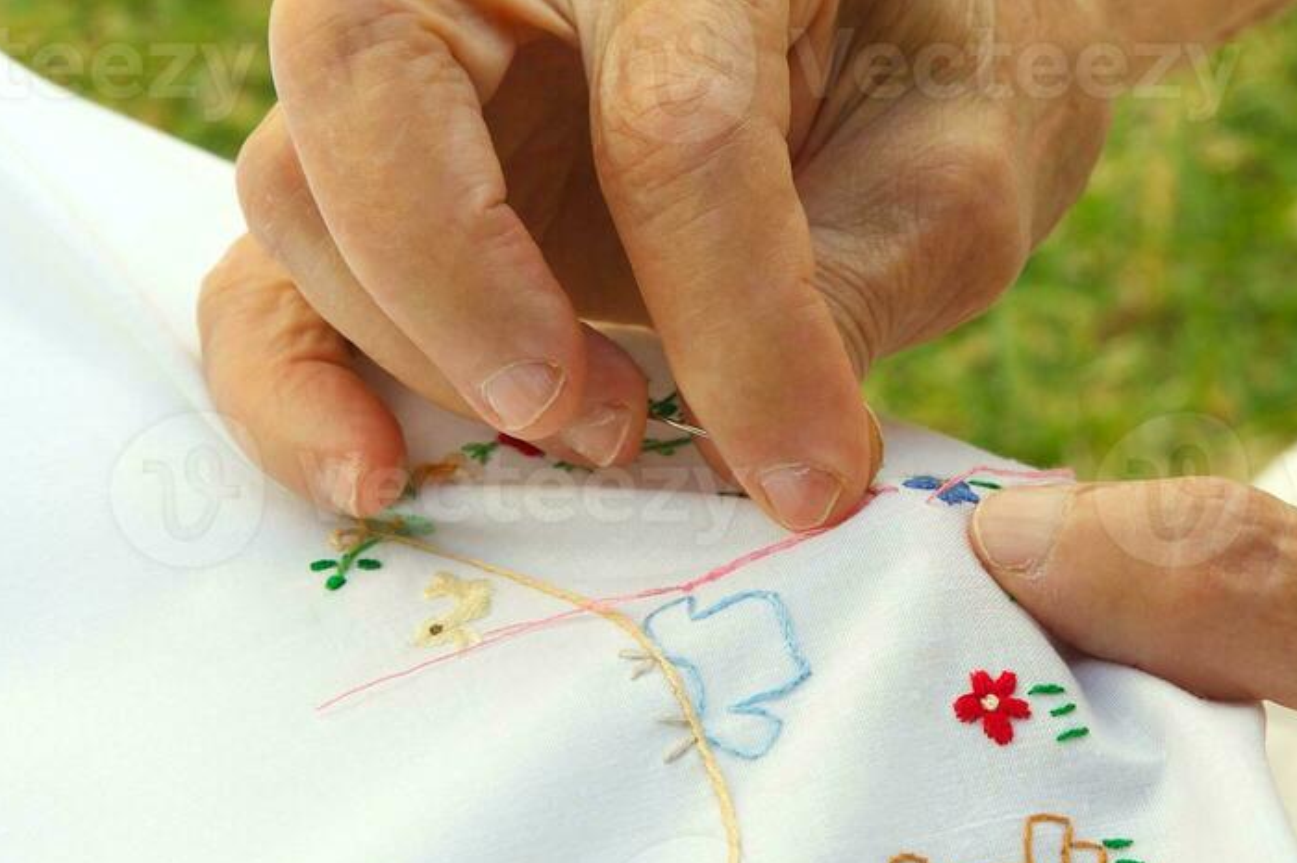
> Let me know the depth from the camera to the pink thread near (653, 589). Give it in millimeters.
379 millimeters.
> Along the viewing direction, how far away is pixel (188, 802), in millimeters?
365 millimeters.
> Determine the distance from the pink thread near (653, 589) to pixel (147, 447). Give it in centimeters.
6.8 centimeters.
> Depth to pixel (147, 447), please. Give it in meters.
0.397 meters.
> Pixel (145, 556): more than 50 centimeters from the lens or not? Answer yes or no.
No.
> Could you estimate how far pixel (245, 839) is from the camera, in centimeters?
36.2 centimeters.
